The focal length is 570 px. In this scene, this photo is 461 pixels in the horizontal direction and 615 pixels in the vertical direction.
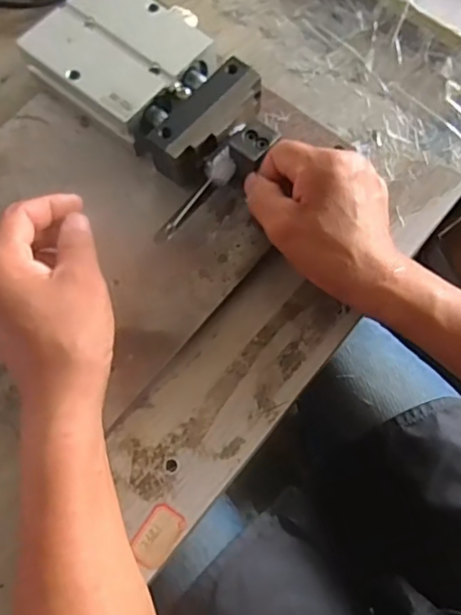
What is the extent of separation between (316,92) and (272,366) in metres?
0.243

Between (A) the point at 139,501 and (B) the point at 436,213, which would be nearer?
(A) the point at 139,501

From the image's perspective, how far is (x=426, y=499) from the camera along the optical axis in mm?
472

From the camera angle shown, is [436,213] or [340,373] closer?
[436,213]

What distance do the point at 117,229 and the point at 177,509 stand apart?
0.202 m

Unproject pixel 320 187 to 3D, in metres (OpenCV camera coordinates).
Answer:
(0.056, -0.074, 0.354)

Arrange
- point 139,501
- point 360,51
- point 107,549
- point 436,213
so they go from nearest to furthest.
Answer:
point 107,549 < point 139,501 < point 436,213 < point 360,51

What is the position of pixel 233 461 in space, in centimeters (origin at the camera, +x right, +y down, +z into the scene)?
(0.2, 10.3, 37.7)

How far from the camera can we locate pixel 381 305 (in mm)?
362

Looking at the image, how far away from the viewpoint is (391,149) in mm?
460

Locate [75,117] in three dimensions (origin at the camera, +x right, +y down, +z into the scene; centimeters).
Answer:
(-11.8, -14.7, 46.9)

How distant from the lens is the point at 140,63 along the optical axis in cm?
43.9

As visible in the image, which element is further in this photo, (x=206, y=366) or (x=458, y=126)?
(x=458, y=126)

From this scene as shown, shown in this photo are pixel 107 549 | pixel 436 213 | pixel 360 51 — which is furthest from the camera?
pixel 360 51

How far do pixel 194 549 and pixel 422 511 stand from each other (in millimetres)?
198

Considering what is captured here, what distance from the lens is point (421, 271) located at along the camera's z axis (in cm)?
36.8

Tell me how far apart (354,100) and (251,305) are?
8.00 inches

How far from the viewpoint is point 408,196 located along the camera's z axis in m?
0.444

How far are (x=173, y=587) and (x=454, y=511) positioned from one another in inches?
9.49

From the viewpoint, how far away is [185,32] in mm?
446

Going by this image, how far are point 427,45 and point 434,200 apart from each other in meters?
0.145

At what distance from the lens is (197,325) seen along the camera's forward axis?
0.403 meters

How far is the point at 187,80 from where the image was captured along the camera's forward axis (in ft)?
1.473
